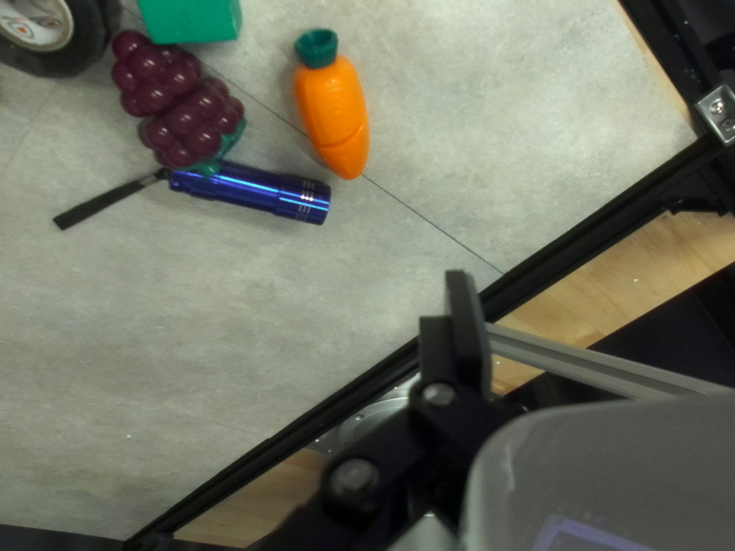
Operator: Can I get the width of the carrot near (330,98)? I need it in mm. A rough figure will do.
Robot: 33 mm.
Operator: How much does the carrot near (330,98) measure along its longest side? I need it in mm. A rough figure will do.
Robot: 79 mm.
